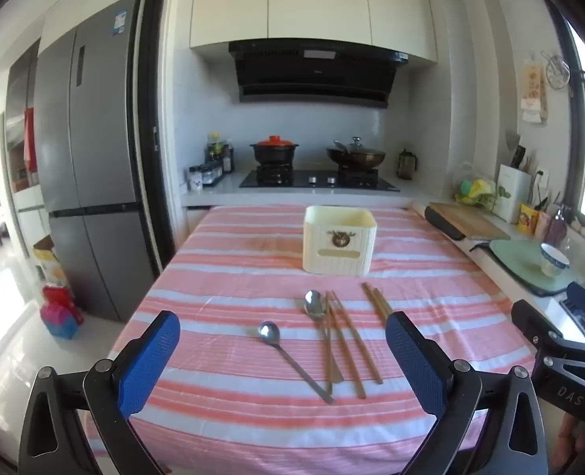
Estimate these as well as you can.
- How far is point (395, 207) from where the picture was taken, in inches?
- 39.6 inches or so.
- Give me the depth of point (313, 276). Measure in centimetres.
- That's 55.3 centimetres.
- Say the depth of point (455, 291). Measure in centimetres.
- It's 48.3 centimetres away.
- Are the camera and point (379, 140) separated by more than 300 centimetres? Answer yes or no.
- No.
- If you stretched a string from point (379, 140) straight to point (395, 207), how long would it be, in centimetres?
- About 65.2 centimetres.
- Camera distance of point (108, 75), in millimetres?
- 653 millimetres.
